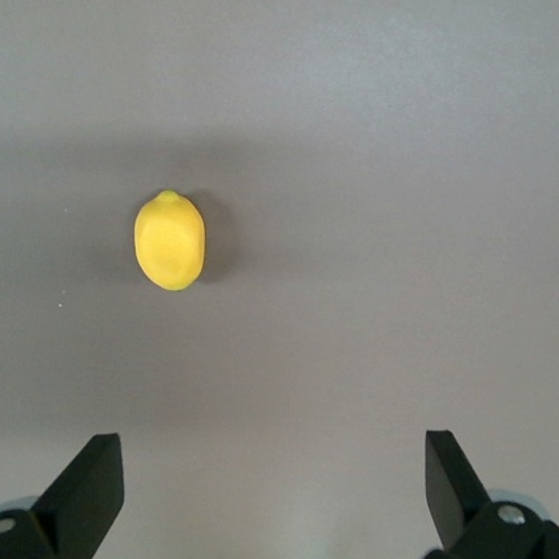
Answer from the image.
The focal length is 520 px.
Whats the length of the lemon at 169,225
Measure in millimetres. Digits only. 87
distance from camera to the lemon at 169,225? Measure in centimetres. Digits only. 43.6
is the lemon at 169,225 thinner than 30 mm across No
